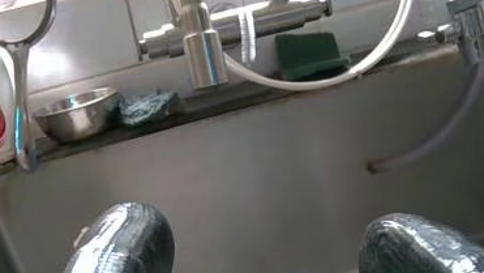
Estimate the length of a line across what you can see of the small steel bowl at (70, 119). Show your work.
Physical size: about 7.4 cm
Edges: (42, 129), (117, 104)
Apparent size = sqrt((117 - 42)^2 + (129 - 104)^2) = 79 px
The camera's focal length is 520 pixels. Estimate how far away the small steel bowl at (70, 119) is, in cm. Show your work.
Distance = focal length * physical size / apparent size = 520 * 7.4 / 79 = 48.7 cm
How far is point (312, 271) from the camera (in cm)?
58.1
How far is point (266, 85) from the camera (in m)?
0.486
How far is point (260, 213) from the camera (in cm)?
54.6
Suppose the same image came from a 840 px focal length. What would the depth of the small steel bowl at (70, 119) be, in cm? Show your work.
Distance = focal length * physical size / apparent size = 840 * 7.4 / 79 = 78.7 cm
